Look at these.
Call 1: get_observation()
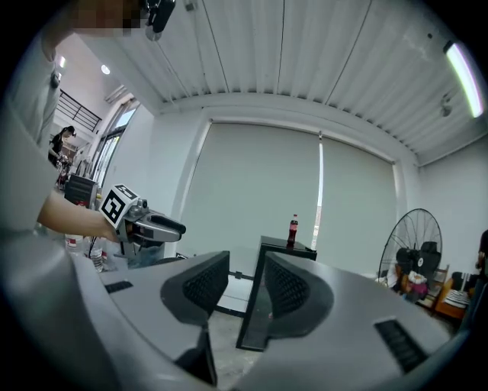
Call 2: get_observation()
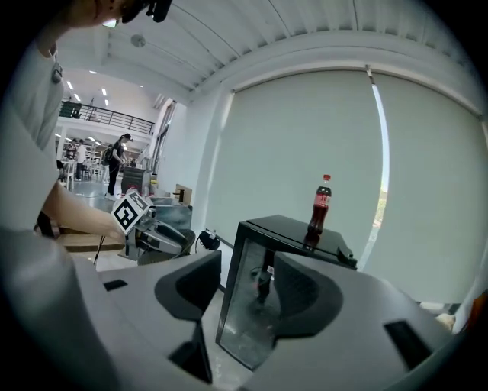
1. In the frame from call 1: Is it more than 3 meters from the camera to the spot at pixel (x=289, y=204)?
No
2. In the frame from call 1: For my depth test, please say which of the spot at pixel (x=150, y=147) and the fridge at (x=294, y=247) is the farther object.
Of the spot at pixel (x=150, y=147) and the fridge at (x=294, y=247), the camera is farther from the spot at pixel (x=150, y=147).
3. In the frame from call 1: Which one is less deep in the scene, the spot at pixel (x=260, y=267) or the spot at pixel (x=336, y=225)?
The nearer to the camera, of the spot at pixel (x=260, y=267) and the spot at pixel (x=336, y=225), is the spot at pixel (x=260, y=267).
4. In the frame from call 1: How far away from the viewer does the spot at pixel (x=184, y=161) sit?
Measured from the camera, the spot at pixel (x=184, y=161) is 1.36 meters away.
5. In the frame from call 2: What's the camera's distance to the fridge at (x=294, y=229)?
The distance from the camera to the fridge at (x=294, y=229) comes out to 0.45 meters.
